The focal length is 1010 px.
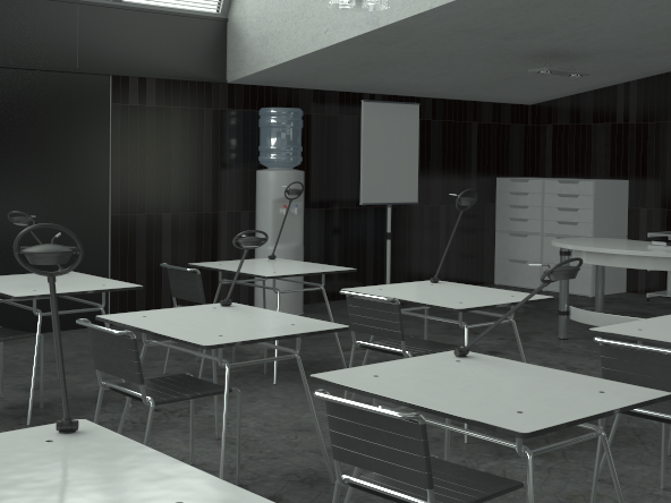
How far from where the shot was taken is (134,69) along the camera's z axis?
26.3ft

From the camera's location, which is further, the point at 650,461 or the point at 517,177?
the point at 517,177

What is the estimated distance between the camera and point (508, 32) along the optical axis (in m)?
7.51

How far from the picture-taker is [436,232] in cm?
1034

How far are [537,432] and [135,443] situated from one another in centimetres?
101

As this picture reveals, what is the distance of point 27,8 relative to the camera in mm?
7446

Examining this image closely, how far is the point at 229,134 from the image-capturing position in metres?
8.64

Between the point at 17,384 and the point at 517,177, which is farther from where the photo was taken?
the point at 517,177

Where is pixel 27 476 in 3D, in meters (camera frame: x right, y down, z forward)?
(-0.67, 0.49, 2.26)

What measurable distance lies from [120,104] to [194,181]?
2.98 feet

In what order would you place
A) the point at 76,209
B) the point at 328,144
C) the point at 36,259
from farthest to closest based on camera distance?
1. the point at 328,144
2. the point at 76,209
3. the point at 36,259

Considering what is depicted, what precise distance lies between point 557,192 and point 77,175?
4.85 metres

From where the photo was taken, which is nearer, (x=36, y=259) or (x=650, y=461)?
(x=36, y=259)

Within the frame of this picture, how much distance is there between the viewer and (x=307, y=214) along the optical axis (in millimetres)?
9248

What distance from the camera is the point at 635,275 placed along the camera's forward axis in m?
10.2

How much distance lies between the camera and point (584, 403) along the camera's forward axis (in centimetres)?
289

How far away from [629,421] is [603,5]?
3.14 m

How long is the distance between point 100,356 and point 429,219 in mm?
6471

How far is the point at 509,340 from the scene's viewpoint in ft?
24.7

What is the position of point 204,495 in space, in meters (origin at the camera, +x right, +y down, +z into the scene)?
(-0.27, 0.50, 2.13)

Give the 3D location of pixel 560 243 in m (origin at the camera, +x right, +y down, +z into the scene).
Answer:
(1.68, -0.06, 7.44)

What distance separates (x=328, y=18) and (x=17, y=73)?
2.32 m

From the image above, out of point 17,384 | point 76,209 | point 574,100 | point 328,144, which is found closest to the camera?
point 17,384
